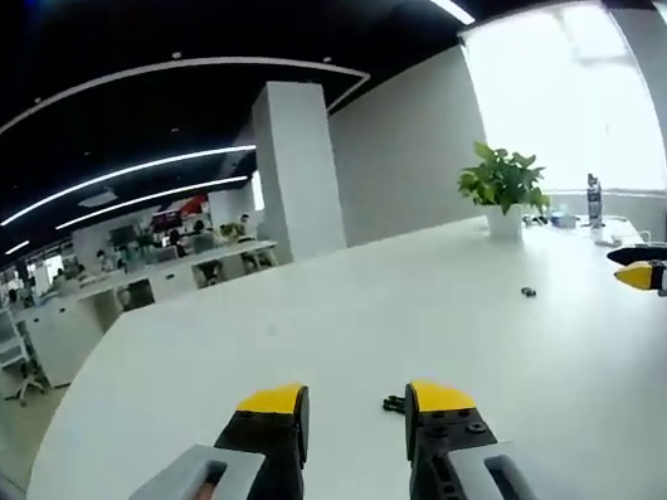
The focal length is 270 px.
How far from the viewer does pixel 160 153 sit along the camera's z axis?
3.859 m

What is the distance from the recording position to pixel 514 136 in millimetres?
2029

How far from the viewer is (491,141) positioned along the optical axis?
2.259 meters

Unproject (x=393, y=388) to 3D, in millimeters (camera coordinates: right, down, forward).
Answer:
(62, 145, 249)

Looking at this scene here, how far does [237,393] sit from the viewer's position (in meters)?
0.260

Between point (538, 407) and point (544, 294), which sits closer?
point (538, 407)

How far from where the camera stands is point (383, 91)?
3165 mm

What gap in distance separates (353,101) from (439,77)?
159.6 centimetres

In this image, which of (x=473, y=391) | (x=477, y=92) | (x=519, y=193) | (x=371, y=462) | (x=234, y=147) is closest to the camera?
(x=371, y=462)

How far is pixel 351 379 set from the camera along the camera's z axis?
0.913 feet

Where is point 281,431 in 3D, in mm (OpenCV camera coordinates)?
(-17, 55, 68)

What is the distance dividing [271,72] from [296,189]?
1.622m

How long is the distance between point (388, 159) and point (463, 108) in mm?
1269

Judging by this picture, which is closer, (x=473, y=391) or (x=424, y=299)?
(x=473, y=391)

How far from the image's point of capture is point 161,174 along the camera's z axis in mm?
4278

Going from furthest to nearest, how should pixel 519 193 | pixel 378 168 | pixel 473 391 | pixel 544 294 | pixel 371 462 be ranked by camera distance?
pixel 378 168
pixel 519 193
pixel 544 294
pixel 473 391
pixel 371 462

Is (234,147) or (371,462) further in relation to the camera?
(234,147)

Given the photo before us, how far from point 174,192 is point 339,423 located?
5452 millimetres

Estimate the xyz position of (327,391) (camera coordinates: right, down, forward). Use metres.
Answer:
(-0.008, 0.153, 0.262)

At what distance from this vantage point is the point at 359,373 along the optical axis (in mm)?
290

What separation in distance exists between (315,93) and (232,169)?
2514 millimetres

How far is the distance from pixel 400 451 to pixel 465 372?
0.438 feet

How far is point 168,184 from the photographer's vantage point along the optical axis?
4.388 meters
